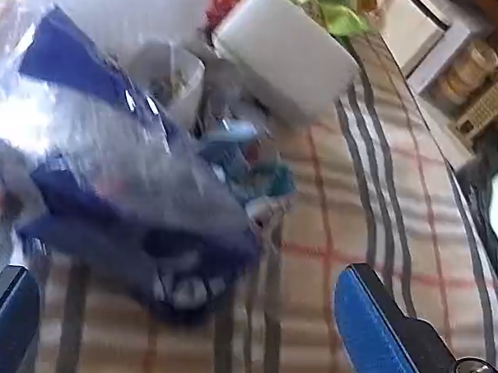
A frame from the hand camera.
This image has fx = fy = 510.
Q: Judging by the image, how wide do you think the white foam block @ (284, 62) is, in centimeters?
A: Best guess: 5.0 centimetres.
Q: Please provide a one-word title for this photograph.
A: Clutter
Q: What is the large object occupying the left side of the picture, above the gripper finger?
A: A blue and clear plastic package
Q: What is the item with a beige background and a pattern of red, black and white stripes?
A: It is a plaid cloth covering the surface beneath the objects.
